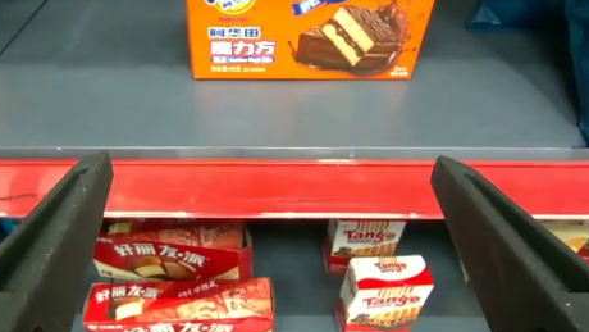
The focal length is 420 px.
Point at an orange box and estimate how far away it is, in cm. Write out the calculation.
Pixel: (314, 13)
Edges: (187, 14), (432, 14)
Size in pixels = 432 - 187 = 245 px
Real size ≈ 17.6 cm
Depth = focal length * real size / size in pixels = 420 * 17.6 / 245 = 30.2 cm
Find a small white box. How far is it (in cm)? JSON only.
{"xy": [386, 295], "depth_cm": 53.4}
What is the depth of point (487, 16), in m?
0.393
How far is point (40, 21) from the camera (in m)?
0.445
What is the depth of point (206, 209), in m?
0.293
